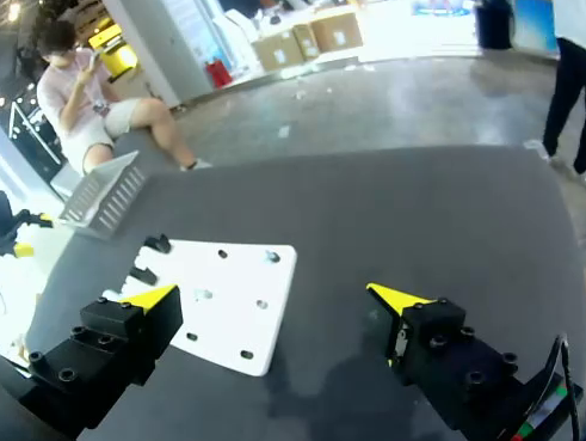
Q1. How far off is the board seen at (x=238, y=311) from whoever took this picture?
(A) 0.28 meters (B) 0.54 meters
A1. (A) 0.28 meters

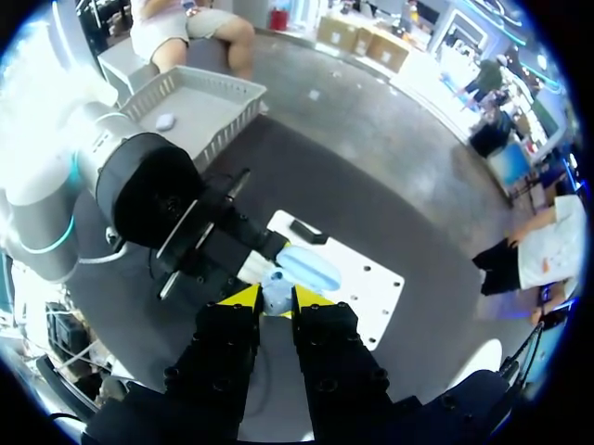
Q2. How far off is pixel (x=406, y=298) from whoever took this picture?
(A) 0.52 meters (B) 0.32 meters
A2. (B) 0.32 meters

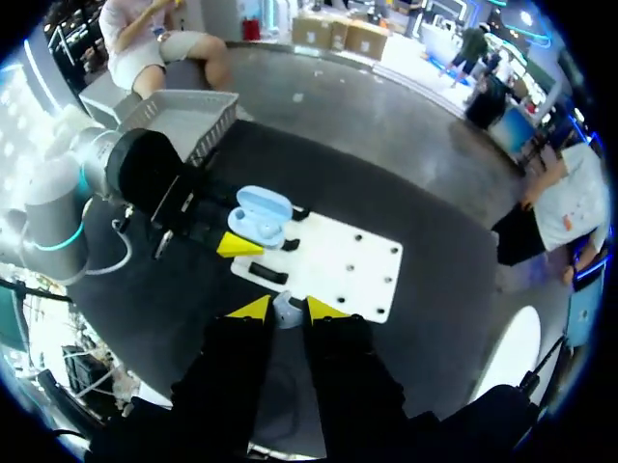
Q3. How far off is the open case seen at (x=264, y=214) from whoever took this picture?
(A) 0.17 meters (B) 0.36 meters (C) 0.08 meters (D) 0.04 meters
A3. (A) 0.17 meters

